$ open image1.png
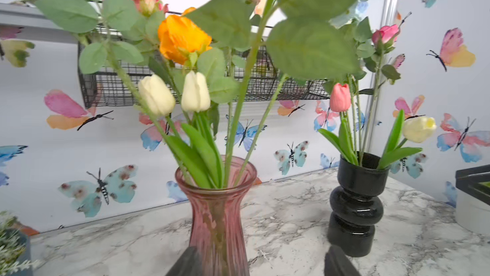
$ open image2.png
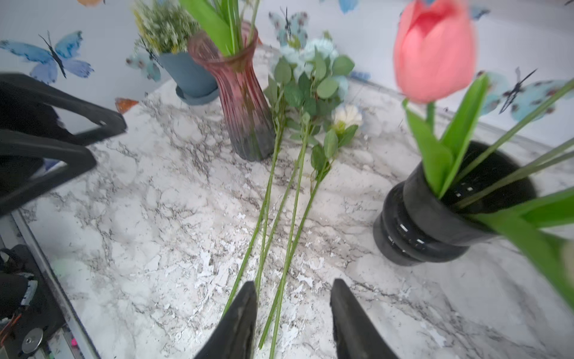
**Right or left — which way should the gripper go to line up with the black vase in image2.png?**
right

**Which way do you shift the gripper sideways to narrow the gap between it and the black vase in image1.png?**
right

